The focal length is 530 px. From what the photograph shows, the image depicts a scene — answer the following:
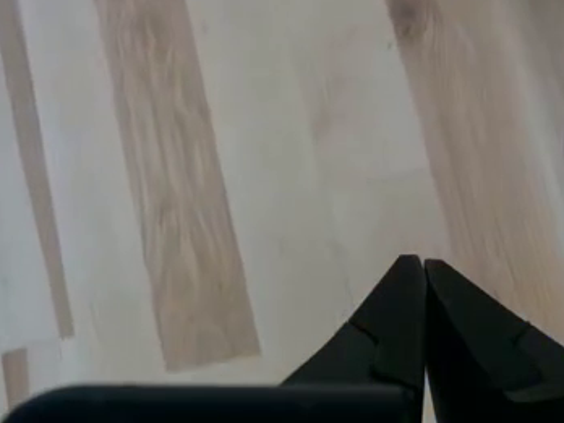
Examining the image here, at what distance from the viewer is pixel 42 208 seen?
0.273 m

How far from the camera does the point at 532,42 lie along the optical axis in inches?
7.17

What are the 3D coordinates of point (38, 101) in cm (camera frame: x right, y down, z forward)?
(-11.7, -5.4, 27.7)

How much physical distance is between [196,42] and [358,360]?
0.207 m

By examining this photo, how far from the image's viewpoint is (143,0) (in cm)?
25.5

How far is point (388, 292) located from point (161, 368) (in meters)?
0.181

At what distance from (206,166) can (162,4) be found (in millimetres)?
80

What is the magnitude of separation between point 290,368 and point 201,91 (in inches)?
4.92

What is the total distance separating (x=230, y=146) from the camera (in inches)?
9.17

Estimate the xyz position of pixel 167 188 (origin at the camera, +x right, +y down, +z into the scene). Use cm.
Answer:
(-4.9, -1.0, 24.5)

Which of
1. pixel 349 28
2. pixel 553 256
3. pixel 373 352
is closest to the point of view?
pixel 373 352

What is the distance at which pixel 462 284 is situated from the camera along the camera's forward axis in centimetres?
8.8

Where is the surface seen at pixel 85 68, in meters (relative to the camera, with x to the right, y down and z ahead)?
(-0.092, -0.068, 0.266)

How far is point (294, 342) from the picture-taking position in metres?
0.218

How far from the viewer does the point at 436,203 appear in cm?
19.6

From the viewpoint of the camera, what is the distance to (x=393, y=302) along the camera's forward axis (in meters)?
0.081

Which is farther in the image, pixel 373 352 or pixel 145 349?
pixel 145 349

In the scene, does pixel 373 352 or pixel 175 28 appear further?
pixel 175 28

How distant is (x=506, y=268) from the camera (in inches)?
7.26

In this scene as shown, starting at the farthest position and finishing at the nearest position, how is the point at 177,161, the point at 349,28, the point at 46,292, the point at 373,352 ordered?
the point at 46,292
the point at 177,161
the point at 349,28
the point at 373,352

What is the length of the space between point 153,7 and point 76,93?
55 mm

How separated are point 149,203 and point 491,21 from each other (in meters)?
0.165

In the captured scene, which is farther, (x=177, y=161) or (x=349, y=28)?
(x=177, y=161)
